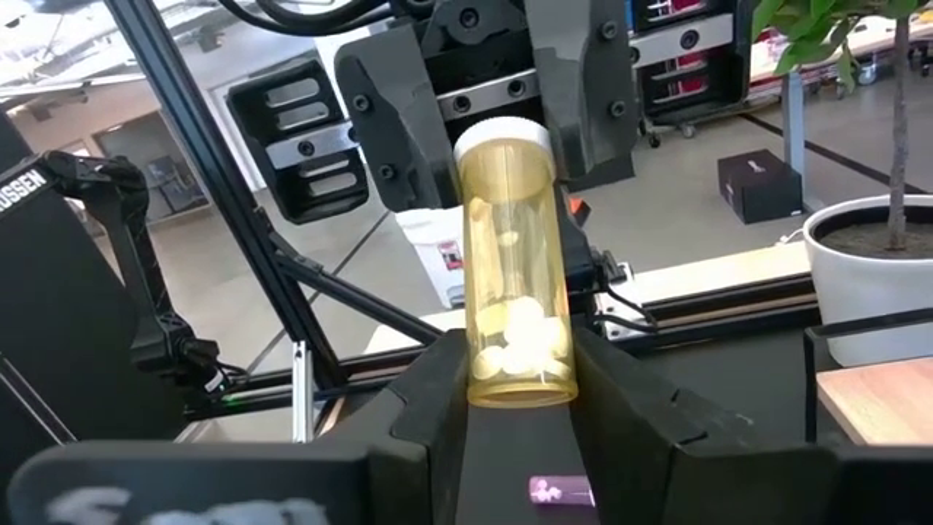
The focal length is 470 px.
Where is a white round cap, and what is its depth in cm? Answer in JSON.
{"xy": [516, 129], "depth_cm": 11.5}
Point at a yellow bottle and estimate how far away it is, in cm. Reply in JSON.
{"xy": [522, 378], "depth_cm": 9.2}
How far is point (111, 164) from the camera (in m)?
0.63
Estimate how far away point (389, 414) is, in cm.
6.4
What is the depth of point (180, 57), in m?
0.52
